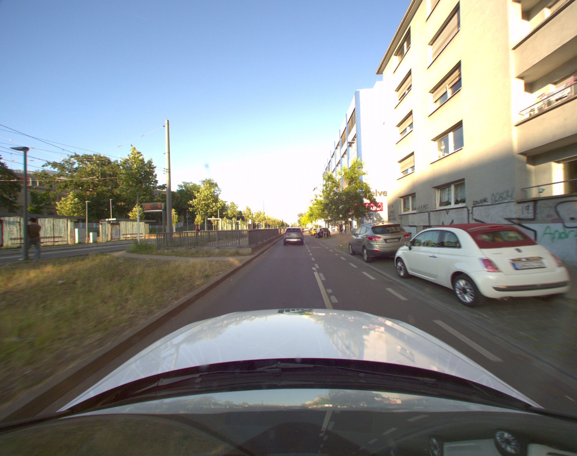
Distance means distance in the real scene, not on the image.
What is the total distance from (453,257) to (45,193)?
98.7 m

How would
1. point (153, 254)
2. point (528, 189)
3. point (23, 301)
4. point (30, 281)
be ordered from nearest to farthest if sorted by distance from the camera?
point (23, 301), point (30, 281), point (528, 189), point (153, 254)

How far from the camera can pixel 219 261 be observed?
957 cm

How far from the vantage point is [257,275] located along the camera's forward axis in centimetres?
720

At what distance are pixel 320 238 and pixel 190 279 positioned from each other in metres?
23.3

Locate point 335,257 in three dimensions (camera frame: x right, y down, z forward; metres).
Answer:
(2.23, 1.59, 11.26)

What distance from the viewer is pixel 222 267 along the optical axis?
324 inches

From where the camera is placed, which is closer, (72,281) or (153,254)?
(72,281)

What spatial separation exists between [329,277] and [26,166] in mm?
12863

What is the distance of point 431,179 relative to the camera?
12.7 metres

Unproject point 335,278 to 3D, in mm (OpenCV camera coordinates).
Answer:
(1342, 1571, 6691)

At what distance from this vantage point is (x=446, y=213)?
1149cm

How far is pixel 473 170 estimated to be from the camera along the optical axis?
9684mm

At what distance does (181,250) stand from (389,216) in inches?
633

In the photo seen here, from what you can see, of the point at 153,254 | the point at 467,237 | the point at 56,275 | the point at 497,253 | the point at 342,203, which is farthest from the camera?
the point at 342,203

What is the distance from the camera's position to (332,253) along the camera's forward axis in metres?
12.9

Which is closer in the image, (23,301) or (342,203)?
(23,301)

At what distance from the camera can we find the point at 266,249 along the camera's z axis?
50.4ft

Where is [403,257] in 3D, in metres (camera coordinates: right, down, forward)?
(3.15, 0.87, 6.15)

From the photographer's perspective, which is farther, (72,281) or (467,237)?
(72,281)

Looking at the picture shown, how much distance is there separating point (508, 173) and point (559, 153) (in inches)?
54.6

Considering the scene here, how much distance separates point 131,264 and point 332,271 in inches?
320

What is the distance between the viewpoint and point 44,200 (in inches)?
2466
